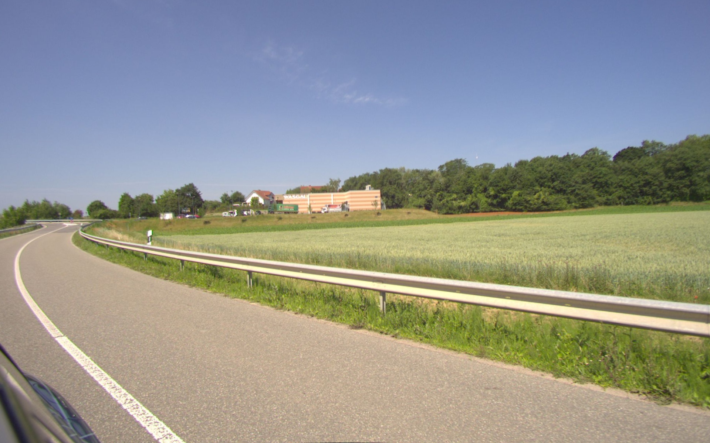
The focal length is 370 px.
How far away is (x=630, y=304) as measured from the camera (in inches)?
357

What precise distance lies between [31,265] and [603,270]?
66.6 feet

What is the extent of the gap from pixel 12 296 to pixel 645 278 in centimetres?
1548

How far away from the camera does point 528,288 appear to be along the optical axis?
1098cm

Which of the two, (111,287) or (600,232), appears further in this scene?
(600,232)

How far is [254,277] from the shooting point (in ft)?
37.9

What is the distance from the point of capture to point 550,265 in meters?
10.9

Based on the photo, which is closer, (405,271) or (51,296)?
(51,296)

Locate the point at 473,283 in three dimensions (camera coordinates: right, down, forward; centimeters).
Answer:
(406, 203, 1212)

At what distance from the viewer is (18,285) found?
9714mm

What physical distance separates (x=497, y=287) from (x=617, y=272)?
3148mm

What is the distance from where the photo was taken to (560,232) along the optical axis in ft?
86.2

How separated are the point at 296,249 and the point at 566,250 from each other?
13.4 m

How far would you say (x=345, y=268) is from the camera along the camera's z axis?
16.6m

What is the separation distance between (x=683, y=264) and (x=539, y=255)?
12.9 feet

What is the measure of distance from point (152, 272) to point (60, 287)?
2916 millimetres

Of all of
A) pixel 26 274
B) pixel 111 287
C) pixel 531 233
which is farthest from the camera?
pixel 531 233

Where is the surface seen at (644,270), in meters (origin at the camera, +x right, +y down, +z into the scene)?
(7.90, 1.31, 9.88)

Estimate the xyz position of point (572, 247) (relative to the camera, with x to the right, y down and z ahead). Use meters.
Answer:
(10.05, 1.21, 16.61)

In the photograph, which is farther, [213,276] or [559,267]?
[559,267]

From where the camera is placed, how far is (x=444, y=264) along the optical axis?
13.6m

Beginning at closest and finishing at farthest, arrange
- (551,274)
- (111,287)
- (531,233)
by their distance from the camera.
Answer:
(111,287), (551,274), (531,233)

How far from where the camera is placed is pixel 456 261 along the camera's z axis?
1350 centimetres
